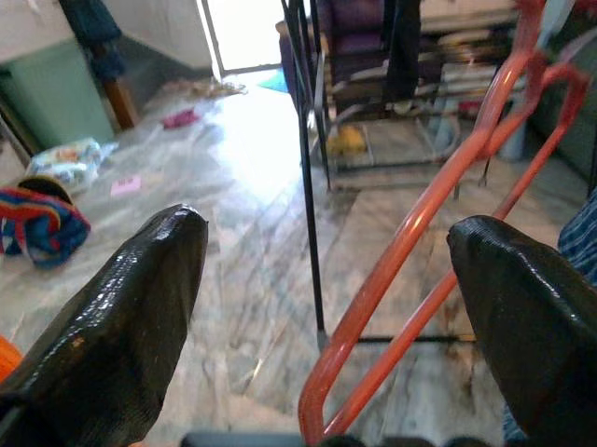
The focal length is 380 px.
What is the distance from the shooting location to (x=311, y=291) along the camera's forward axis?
40.35 inches

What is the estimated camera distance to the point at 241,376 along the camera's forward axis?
0.862m

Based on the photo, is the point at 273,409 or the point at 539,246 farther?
the point at 273,409

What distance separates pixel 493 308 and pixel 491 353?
0.011 metres

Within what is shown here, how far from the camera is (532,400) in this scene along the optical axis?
0.232ft

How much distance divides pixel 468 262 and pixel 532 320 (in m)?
0.025

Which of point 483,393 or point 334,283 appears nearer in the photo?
point 483,393

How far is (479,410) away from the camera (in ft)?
2.449

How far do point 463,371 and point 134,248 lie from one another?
0.893m

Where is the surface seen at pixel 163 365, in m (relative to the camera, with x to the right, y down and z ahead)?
(-0.026, 0.028, 0.073)

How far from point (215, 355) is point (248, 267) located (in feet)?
0.940

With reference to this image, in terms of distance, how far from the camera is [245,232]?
1.254 metres

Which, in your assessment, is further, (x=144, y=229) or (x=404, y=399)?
(x=404, y=399)

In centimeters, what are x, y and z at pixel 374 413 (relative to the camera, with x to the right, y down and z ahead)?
(15.5, 39.4, 76.6)

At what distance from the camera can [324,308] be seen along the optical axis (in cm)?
98.2

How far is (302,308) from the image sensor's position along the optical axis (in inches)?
38.78

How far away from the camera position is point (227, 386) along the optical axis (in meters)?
0.849
